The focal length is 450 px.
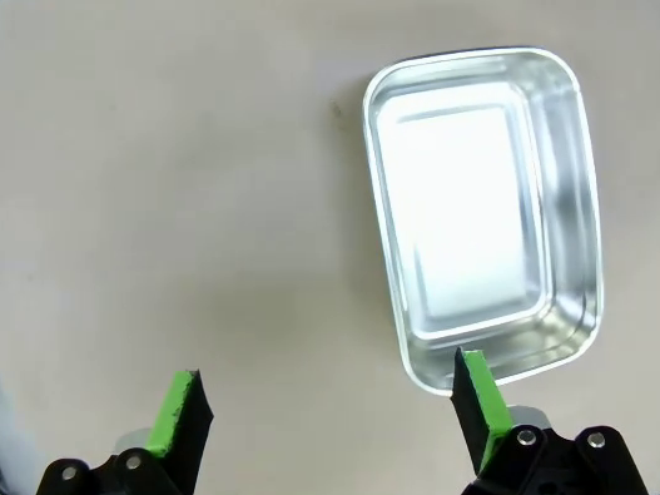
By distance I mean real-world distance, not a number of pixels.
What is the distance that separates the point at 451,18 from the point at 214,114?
167 mm

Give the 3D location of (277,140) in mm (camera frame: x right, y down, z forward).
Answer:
(-33, -66, 276)

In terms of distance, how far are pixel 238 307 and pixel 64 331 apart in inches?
5.40

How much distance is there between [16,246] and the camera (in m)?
0.281

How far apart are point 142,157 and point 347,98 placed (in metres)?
0.138

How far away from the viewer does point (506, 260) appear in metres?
0.293

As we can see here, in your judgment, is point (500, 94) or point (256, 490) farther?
point (256, 490)

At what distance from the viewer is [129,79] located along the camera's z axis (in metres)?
0.266

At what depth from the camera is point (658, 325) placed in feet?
1.008

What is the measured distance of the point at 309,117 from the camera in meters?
0.274

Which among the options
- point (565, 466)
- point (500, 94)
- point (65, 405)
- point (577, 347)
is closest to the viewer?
point (565, 466)

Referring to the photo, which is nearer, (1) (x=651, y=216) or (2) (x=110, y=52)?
(2) (x=110, y=52)

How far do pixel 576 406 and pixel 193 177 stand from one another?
1.106 feet

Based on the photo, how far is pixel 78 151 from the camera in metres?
0.272

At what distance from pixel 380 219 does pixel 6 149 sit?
272 mm

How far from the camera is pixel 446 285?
295mm

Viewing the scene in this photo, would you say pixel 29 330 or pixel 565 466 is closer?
pixel 565 466

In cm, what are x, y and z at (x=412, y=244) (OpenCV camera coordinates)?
(5.3, -0.2, 28.9)

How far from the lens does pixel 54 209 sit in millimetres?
278

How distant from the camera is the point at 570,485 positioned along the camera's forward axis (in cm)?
8.3

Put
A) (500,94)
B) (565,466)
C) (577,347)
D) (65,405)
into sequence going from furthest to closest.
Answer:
(65,405) → (500,94) → (577,347) → (565,466)

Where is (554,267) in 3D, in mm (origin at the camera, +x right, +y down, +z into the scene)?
(156, 15, 291)

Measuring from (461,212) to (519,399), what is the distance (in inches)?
5.94
